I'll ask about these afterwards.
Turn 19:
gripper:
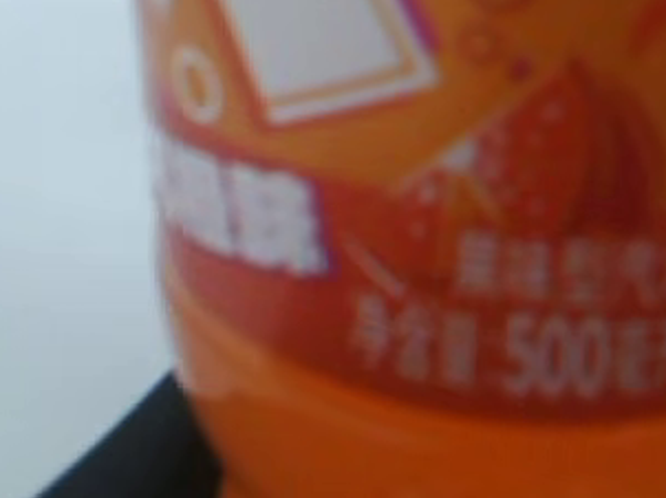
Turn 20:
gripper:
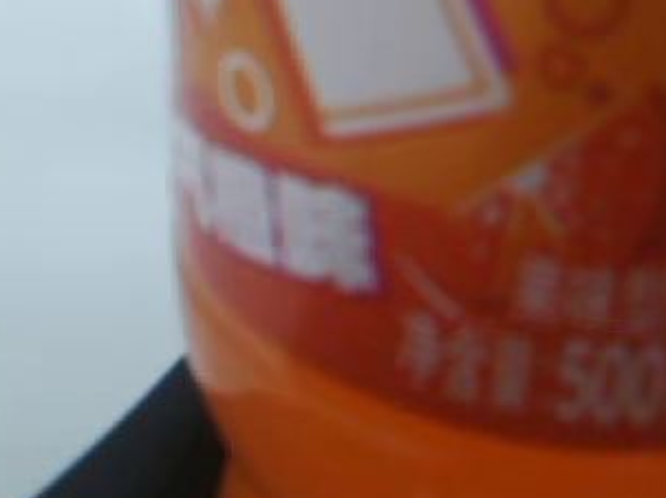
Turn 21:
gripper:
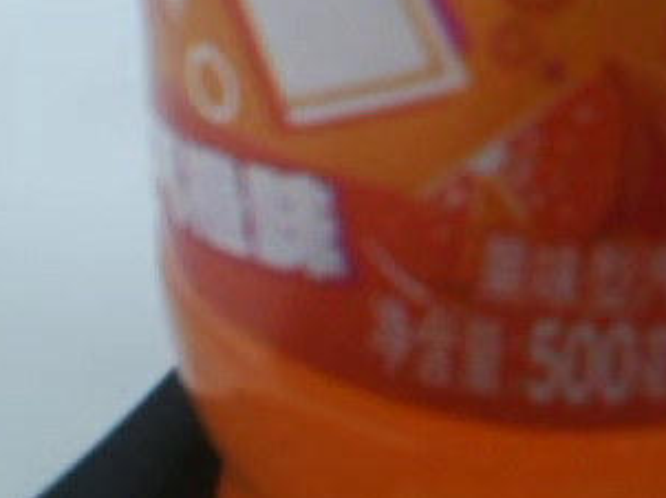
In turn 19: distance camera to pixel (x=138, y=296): 9.8in
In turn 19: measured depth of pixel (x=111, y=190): 11.3in
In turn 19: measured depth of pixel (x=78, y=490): 3.2in
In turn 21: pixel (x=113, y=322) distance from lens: 9.4in
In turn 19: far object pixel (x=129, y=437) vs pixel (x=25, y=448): Pixel (x=25, y=448)
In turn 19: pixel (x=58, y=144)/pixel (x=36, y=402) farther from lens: Pixel (x=58, y=144)
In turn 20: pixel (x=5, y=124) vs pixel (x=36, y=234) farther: Pixel (x=5, y=124)
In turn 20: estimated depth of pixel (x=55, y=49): 14.4in
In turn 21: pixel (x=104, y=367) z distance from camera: 9.0in
